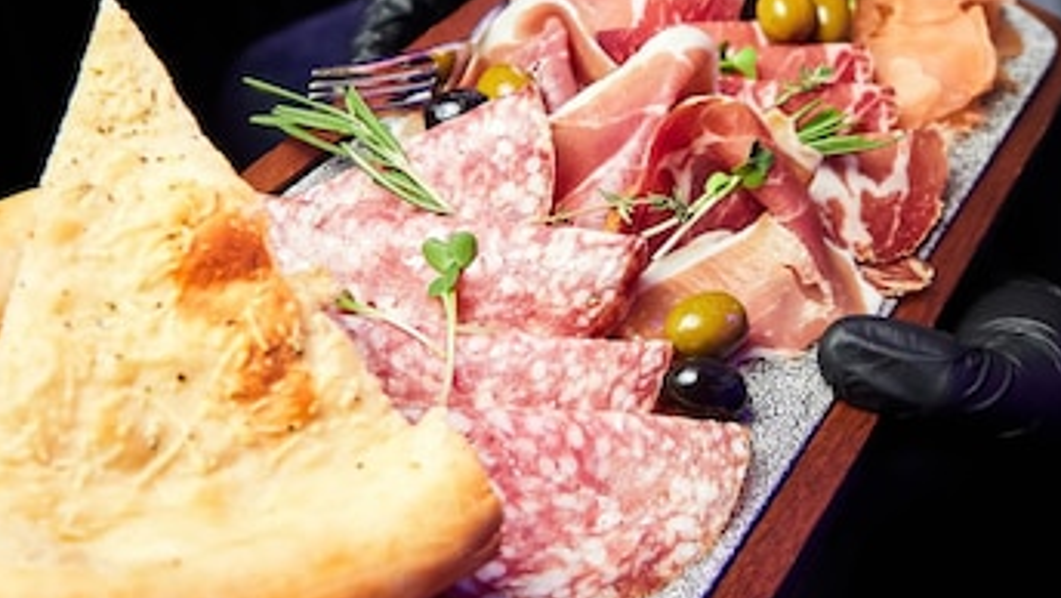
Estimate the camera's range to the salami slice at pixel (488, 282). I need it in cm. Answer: 38.8
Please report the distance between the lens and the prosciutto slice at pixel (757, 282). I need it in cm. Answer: 41.5
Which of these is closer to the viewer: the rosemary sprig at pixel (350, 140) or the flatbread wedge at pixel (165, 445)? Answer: flatbread wedge
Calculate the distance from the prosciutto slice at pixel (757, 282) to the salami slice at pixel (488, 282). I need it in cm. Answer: 7.6
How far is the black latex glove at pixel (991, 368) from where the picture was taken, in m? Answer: 0.413
